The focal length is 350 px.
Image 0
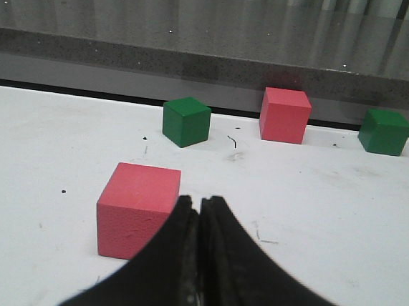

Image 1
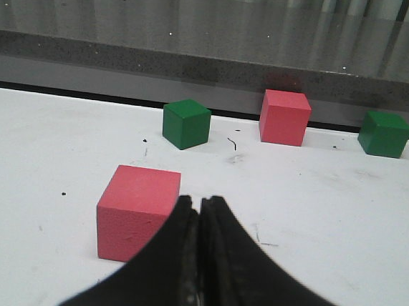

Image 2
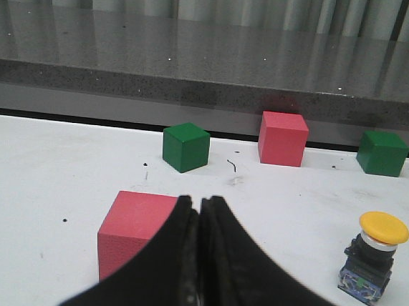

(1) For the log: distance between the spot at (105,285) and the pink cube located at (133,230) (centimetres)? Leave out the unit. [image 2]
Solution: 22.1
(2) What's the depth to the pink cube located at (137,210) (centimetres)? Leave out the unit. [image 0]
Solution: 27.4
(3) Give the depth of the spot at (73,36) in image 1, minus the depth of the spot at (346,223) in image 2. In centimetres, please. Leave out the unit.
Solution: 12.5
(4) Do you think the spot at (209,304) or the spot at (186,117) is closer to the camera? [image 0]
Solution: spot at (209,304)
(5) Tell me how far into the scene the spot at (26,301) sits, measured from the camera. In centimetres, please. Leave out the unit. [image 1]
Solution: 26.9
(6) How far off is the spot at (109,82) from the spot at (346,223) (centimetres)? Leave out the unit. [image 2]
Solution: 39.7
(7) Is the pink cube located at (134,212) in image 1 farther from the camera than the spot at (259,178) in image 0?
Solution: No
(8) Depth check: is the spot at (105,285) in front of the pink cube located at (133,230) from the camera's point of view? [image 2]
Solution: Yes
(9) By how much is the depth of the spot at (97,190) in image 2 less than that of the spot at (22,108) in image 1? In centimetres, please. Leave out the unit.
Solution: 9.9
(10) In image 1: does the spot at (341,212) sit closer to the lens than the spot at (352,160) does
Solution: Yes
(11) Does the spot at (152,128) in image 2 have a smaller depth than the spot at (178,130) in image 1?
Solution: No
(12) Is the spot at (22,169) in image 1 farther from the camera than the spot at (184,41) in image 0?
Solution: No
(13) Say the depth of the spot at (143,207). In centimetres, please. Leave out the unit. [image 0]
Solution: 27.6
